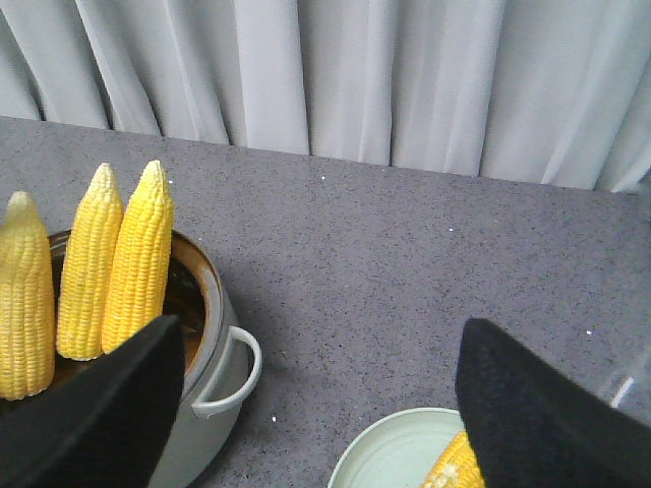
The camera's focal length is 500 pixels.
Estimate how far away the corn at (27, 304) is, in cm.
39.4
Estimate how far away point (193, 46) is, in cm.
66.5
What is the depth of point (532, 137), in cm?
66.0
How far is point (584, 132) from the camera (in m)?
0.62
